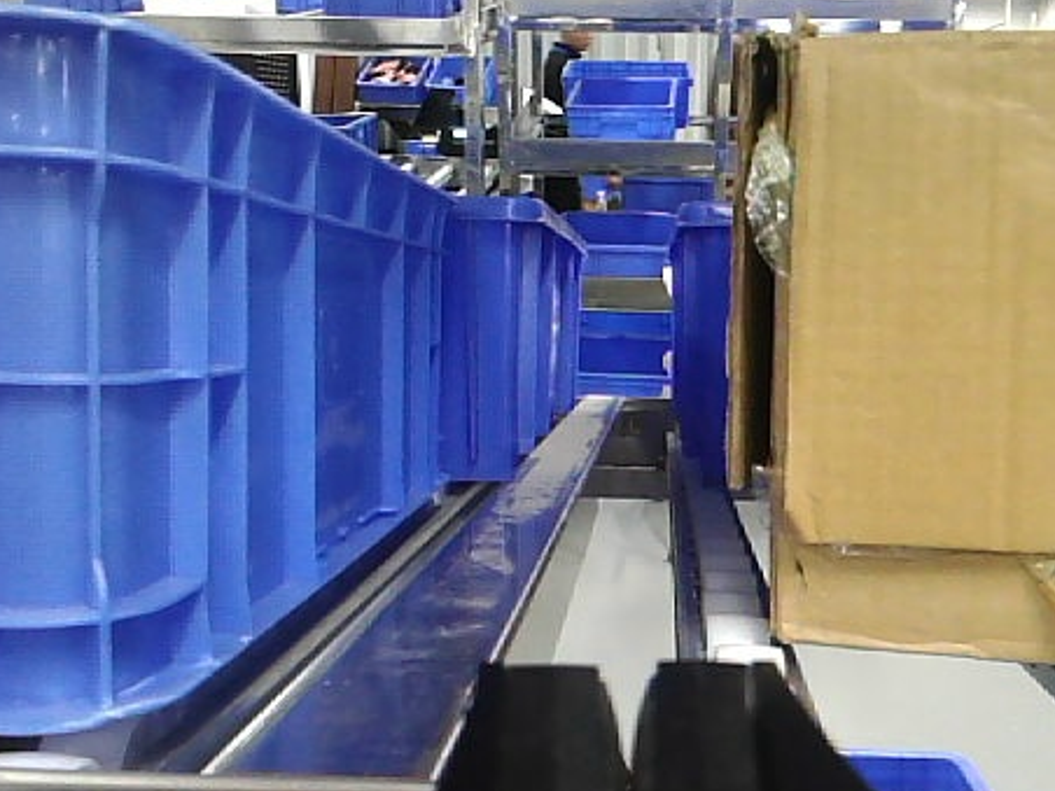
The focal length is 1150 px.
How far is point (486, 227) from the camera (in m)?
0.650
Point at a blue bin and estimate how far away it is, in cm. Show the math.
Location: (162, 320)
Opposite edges: (164, 36), (164, 703)
Size in pixels = 703 - 36 = 667 px
Actual size: about 15.3 cm
Distance = focal length * actual size / size in pixels = 1150 * 15.3 / 667 = 26.4 cm
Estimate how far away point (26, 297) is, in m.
0.251
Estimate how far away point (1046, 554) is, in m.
0.348
